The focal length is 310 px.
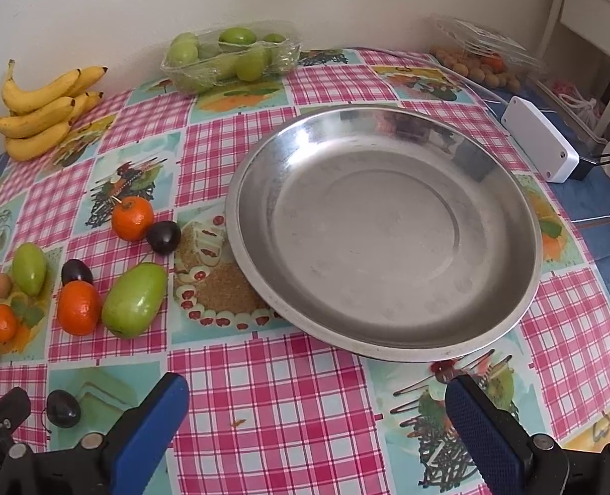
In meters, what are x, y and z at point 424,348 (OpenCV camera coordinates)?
(0.063, 0.052, 0.146)

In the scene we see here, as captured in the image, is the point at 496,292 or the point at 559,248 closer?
the point at 496,292

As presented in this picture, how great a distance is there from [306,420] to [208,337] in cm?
8.1

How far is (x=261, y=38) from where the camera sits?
393 millimetres

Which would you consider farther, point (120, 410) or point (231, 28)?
point (231, 28)

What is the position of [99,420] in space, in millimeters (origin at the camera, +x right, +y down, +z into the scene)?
(-144, 113, 153)

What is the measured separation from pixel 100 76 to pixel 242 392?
522mm

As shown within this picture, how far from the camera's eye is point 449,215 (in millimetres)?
236

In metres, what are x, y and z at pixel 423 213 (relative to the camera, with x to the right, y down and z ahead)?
(0.096, -0.029, 0.238)

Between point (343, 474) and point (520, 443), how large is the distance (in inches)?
4.68

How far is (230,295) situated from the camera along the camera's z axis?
20.4cm

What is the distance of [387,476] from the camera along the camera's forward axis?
0.134 metres

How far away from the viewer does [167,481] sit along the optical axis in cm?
13.3

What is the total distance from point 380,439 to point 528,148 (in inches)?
13.82

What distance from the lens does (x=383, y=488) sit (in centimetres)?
13.0

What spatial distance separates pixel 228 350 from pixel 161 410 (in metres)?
0.105

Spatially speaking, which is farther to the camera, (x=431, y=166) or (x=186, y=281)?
(x=431, y=166)

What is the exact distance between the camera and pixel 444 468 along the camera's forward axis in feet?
0.437

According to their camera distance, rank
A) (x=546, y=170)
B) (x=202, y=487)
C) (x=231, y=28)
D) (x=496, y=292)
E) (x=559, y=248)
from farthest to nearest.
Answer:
(x=231, y=28) > (x=546, y=170) > (x=559, y=248) > (x=496, y=292) > (x=202, y=487)

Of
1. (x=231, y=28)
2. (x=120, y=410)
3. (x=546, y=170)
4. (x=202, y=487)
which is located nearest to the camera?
(x=202, y=487)

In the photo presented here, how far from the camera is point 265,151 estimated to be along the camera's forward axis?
0.242 meters

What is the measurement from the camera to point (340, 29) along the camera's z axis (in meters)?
0.419

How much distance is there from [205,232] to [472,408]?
215 mm
